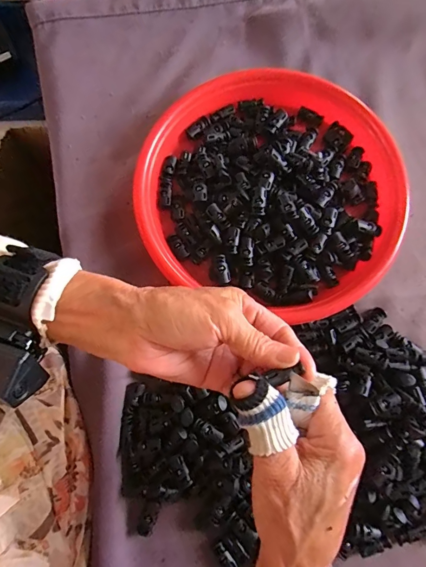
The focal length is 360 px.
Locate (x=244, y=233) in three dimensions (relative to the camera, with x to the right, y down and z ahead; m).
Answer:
(0.030, -0.047, 0.343)

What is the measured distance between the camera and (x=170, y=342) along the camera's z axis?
21.7 centimetres

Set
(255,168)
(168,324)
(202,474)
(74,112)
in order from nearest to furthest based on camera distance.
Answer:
(168,324)
(202,474)
(255,168)
(74,112)

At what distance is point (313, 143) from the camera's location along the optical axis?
1.237 ft

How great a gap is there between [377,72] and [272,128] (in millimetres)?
143

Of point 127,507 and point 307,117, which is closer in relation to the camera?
point 127,507

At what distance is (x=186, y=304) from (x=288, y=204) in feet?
0.56

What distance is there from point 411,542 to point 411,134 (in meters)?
0.39

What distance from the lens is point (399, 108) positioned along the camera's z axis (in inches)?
15.61

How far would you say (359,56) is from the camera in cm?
39.9

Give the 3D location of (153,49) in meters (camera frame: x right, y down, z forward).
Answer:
(-0.066, -0.261, 0.405)

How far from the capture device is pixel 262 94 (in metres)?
0.38

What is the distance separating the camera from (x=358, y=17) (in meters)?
0.40

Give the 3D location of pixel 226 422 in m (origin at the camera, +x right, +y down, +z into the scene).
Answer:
(0.012, 0.120, 0.313)

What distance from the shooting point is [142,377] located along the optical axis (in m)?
0.34

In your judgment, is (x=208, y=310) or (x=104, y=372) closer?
(x=208, y=310)

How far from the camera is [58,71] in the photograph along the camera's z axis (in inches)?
16.18

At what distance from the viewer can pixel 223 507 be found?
0.996ft

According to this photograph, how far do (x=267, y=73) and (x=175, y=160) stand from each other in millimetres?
128

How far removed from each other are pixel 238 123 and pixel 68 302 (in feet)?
0.86

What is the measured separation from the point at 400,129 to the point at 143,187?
11.09 inches

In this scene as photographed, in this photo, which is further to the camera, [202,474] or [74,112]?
[74,112]

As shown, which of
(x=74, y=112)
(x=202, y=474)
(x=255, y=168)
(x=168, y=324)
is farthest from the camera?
(x=74, y=112)
